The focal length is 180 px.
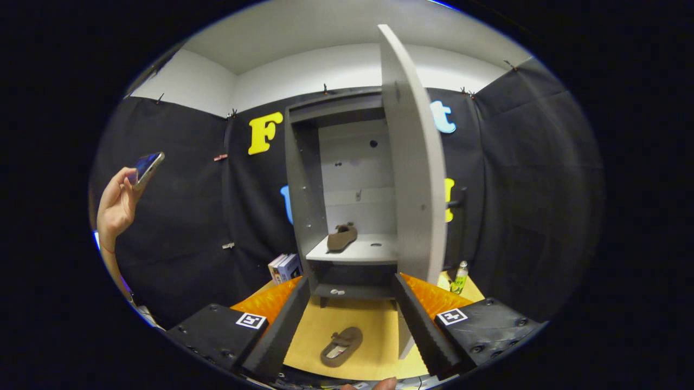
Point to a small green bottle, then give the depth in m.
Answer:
(460, 277), 0.587 m

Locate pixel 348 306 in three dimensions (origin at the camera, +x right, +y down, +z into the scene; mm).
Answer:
(-13, 533, 659)

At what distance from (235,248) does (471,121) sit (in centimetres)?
191.2

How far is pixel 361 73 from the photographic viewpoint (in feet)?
3.088

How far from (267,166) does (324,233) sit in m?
0.633

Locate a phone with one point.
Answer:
[146, 167]

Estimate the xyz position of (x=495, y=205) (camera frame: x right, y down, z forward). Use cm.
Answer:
(87.2, 2.4, 82.1)

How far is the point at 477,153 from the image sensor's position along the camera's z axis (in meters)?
0.877

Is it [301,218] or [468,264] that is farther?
[468,264]

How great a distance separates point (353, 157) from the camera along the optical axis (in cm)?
78.8

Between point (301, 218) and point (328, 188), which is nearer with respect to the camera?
point (301, 218)

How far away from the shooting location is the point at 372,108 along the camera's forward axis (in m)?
0.484

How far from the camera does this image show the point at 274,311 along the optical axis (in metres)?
0.080

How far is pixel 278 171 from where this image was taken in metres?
1.010

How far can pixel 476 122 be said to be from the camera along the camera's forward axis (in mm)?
846

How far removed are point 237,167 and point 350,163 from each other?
80.8 cm

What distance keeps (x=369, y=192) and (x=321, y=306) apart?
639 mm

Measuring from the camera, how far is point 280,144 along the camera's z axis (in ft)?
3.283

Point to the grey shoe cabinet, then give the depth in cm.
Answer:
[303,189], 65.0 cm

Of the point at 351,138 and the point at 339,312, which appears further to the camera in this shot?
the point at 351,138
